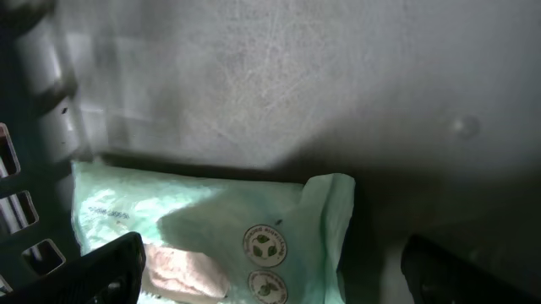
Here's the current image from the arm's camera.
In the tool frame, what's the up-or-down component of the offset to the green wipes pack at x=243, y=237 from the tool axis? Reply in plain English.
It's 0.3 inches up.

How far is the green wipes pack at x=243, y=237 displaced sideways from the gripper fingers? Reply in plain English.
0.3 inches left to line up with the green wipes pack at x=243, y=237.

